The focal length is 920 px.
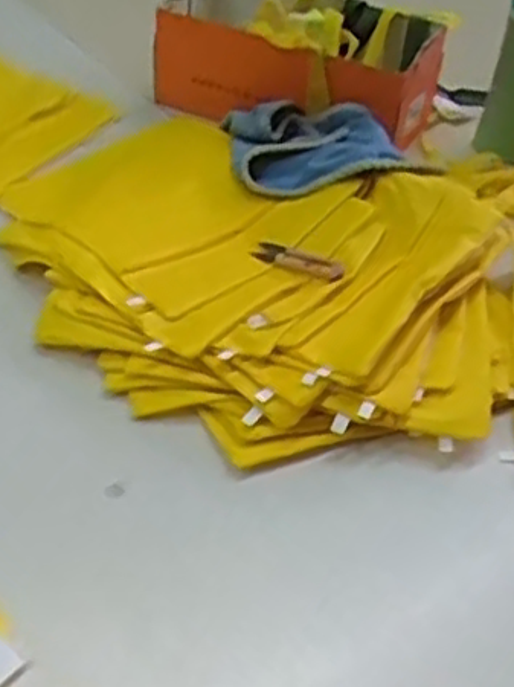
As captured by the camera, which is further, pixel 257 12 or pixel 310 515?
pixel 257 12

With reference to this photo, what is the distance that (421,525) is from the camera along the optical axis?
698 millimetres

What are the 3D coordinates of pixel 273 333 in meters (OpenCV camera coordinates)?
(0.014, -0.008, 0.772)

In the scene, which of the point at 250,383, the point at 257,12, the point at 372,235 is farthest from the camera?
the point at 257,12

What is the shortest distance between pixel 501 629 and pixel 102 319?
15.78 inches

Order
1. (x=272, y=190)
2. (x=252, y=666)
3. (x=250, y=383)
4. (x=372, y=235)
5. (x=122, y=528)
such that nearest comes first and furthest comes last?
1. (x=252, y=666)
2. (x=122, y=528)
3. (x=250, y=383)
4. (x=372, y=235)
5. (x=272, y=190)

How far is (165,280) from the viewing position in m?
0.843

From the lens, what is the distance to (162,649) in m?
0.585

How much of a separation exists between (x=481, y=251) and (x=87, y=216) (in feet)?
1.288

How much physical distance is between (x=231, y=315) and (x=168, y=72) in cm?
43.4

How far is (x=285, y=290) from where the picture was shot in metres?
0.823

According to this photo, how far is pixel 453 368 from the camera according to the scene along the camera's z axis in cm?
78.7

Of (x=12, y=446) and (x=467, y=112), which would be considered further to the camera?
(x=467, y=112)

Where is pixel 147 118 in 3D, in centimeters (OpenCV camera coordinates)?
(-13.8, -28.1, 117.6)

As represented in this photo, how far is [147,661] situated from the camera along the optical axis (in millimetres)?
577

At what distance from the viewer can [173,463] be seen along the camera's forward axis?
70.9cm

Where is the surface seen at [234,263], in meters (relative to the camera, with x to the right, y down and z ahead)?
(-0.022, -0.075, 0.879)

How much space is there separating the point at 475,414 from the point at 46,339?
368mm

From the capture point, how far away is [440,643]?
639 millimetres

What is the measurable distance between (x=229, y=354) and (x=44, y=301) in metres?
0.188

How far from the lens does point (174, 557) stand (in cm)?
64.5

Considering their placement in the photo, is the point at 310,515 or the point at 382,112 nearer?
the point at 310,515

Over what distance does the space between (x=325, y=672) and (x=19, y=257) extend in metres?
0.478
